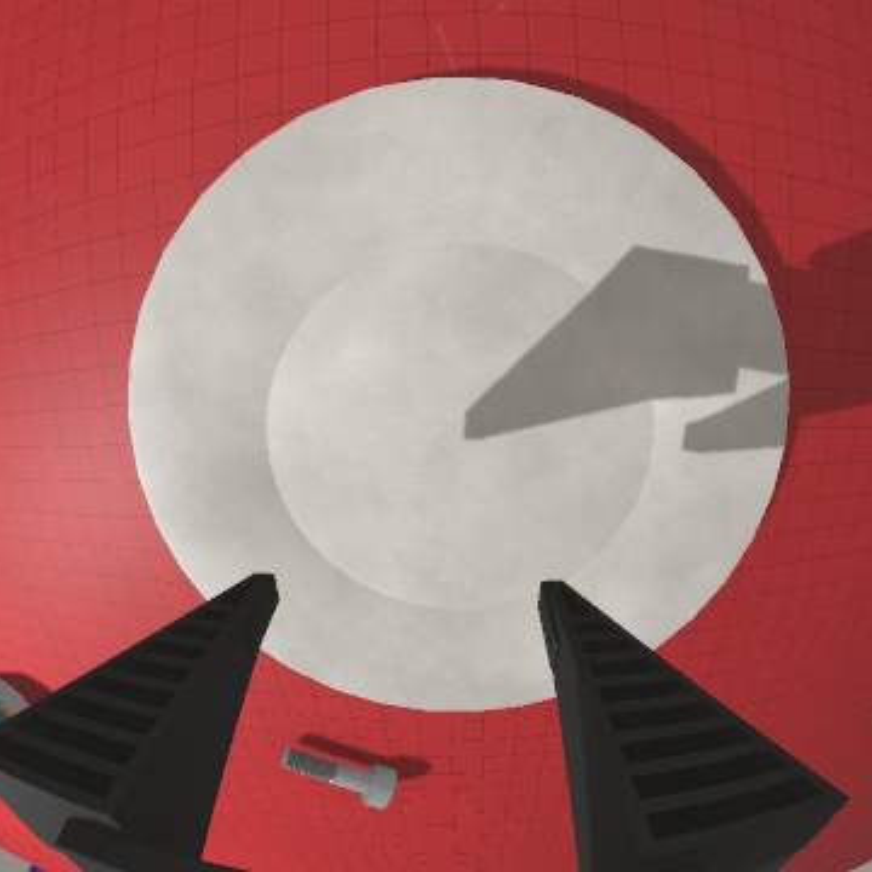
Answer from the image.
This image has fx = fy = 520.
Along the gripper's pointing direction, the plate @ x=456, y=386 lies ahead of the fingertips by 5.6 cm.
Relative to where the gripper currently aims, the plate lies 1.2 cm right and 3.5 cm up.
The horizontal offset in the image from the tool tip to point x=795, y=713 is 21.1 cm right.
